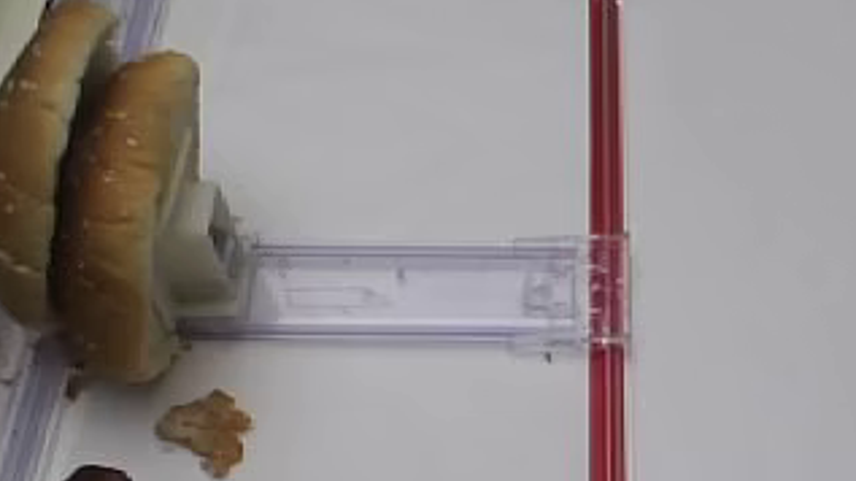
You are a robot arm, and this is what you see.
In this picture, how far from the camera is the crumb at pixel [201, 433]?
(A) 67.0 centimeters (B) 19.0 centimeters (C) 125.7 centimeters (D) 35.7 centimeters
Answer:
(D) 35.7 centimeters
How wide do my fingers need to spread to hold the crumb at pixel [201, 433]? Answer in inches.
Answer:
0.9 inches
